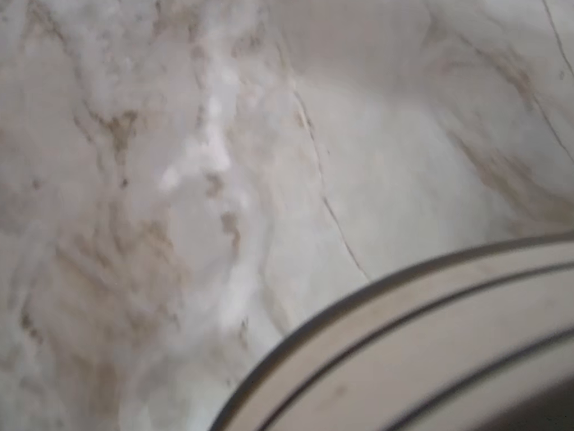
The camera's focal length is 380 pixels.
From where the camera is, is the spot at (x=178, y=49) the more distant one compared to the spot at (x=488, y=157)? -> no
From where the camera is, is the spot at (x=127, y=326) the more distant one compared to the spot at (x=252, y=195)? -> no
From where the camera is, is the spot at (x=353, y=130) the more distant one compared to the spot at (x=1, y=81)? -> yes
